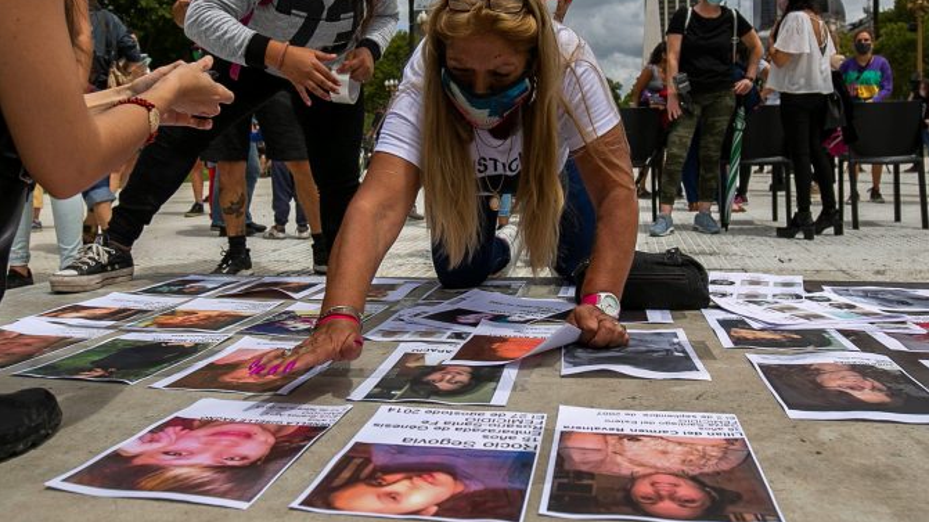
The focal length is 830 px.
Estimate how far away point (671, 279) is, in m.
2.760
